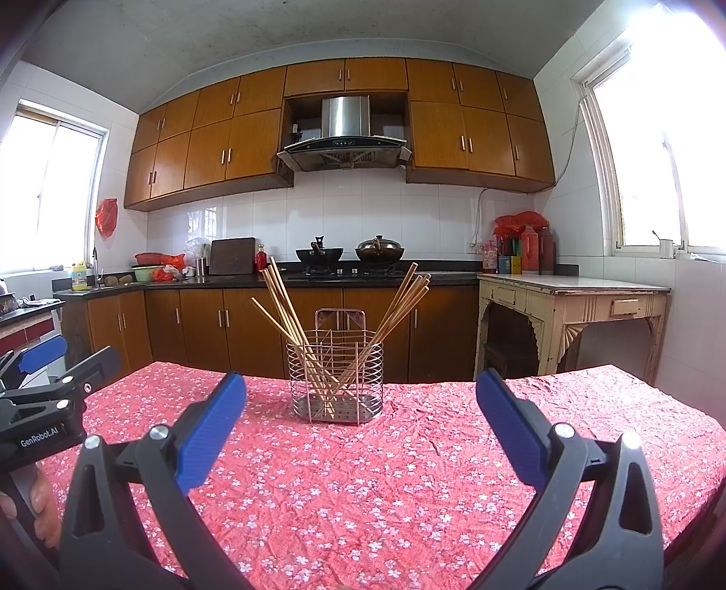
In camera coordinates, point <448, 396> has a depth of 46.3 cm.
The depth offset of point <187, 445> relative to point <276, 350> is -148.5 cm.
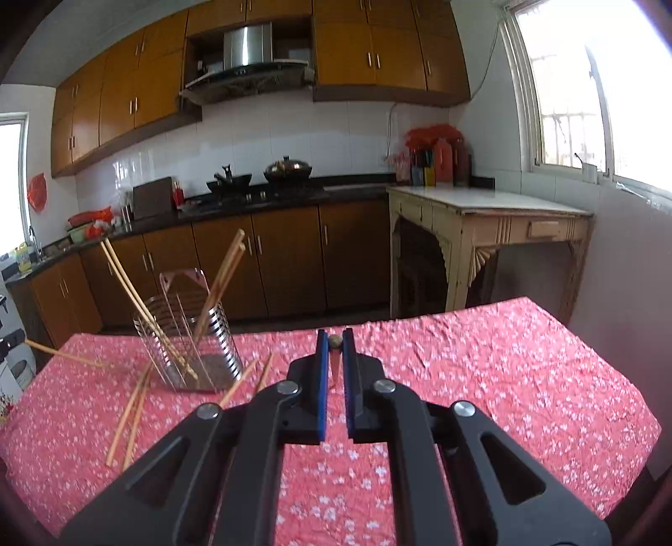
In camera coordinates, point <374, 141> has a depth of 171.6 cm.
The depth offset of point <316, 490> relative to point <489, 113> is -100.6 cm.
